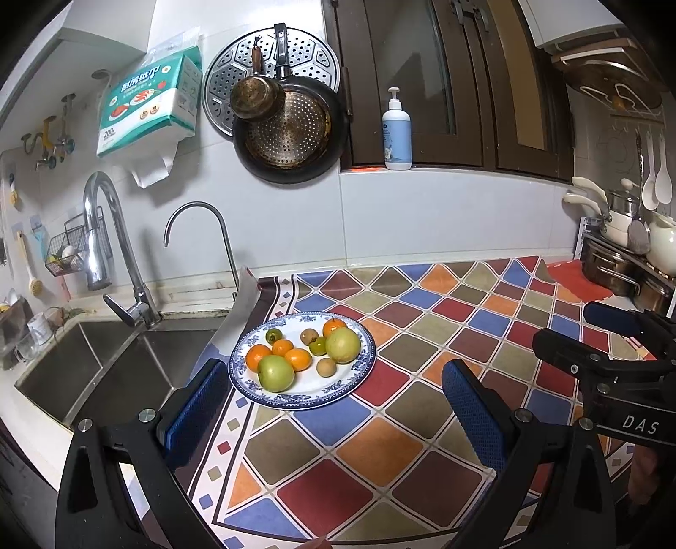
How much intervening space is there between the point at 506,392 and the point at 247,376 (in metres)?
0.352

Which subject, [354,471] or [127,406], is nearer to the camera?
[354,471]

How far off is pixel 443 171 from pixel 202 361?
0.596 metres

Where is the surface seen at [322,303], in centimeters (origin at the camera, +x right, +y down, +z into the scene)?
(-2.4, 3.3, 52.4)

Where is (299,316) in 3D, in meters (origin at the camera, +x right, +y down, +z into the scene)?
(-0.063, 0.053, 0.466)

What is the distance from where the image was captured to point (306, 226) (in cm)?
53.7

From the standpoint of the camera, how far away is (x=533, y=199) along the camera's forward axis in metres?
0.494

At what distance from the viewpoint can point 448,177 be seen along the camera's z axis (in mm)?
486

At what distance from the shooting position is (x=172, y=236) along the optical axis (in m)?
0.536

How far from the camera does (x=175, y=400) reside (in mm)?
72

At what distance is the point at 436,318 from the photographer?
43.7 cm

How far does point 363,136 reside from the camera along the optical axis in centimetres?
51.1

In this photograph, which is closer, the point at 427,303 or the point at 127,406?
the point at 127,406

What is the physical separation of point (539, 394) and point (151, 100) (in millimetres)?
792

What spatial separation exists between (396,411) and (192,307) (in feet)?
1.710

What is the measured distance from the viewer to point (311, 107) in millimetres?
386

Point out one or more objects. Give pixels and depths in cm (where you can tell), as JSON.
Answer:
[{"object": "blue-and-white plate", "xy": [366, 368], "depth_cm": 32.9}, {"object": "sink", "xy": [105, 360]}, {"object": "desk", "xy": [422, 380], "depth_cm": 31.2}]

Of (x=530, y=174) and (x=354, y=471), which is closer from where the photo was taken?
(x=354, y=471)
